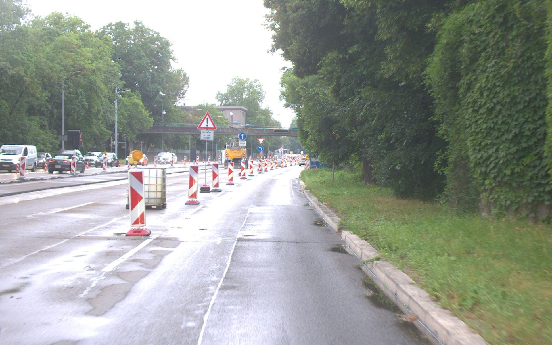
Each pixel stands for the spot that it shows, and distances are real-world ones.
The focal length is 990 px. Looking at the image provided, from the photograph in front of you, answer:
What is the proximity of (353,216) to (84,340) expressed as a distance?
13832mm

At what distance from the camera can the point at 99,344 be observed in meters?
7.90

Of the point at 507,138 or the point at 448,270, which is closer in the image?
the point at 448,270

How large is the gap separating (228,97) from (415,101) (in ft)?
58.8

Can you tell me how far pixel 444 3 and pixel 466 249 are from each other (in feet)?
38.5

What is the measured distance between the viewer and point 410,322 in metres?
9.03

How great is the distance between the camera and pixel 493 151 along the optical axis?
61.7 feet

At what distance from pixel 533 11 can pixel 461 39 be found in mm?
3210

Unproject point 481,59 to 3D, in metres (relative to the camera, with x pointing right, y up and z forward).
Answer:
(4.05, 2.13, 19.27)

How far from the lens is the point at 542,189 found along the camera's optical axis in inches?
702

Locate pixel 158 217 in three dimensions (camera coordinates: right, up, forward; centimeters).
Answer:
(-270, -113, 2304)

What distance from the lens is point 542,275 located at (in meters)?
9.83

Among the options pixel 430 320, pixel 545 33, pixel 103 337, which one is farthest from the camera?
pixel 545 33

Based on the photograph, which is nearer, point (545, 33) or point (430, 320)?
point (430, 320)

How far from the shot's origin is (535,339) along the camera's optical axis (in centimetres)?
621

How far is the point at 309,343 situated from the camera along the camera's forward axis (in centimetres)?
790

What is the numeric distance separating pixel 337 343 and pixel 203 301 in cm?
254

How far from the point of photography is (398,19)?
890 inches

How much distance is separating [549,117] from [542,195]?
4.61 feet

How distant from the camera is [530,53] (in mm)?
17869

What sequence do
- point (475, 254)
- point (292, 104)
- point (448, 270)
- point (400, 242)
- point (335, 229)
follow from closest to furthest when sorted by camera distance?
point (448, 270)
point (475, 254)
point (400, 242)
point (335, 229)
point (292, 104)

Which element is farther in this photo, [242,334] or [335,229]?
[335,229]

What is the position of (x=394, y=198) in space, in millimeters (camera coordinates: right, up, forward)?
(3319, -808, 27183)
